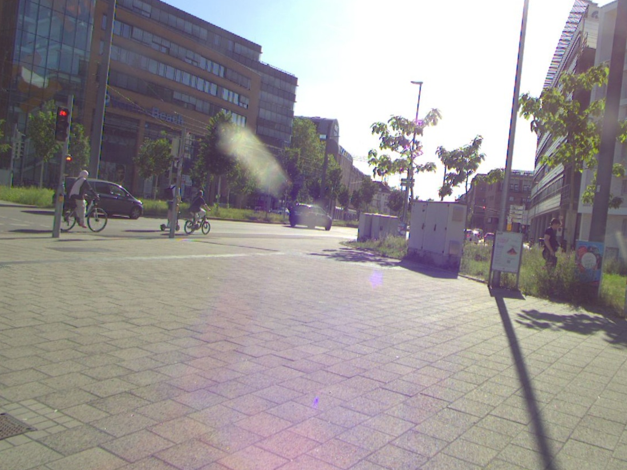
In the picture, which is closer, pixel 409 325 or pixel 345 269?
pixel 409 325

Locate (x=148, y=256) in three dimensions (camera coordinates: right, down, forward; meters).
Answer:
(-3.42, 0.45, 12.39)

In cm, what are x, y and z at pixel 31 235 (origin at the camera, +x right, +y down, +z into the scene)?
(-732, 1, 1573)

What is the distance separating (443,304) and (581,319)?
7.58 feet

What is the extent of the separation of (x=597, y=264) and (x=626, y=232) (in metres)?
36.7

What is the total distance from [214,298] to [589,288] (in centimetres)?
756

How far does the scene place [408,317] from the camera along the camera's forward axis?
7.73m

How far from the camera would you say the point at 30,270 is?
9.17 m

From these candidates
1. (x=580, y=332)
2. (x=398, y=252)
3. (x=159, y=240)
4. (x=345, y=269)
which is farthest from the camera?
(x=398, y=252)

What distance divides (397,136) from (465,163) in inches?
349

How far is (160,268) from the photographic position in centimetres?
1061

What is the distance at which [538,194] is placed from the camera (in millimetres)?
75340

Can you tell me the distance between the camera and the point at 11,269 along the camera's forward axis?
360 inches

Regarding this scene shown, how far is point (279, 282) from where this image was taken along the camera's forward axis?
33.2ft

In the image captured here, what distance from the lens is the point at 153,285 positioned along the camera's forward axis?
873 centimetres

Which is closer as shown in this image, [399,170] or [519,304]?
[519,304]

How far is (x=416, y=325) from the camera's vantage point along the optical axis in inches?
283

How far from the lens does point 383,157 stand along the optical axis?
80.1 feet

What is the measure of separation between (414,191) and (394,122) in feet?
9.95

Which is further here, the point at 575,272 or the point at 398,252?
the point at 398,252

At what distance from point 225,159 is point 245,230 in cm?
781

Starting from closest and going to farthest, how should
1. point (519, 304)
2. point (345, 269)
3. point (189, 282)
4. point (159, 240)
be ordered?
point (189, 282), point (519, 304), point (345, 269), point (159, 240)

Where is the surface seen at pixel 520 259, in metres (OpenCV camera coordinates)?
(4.74, 0.55, 12.42)
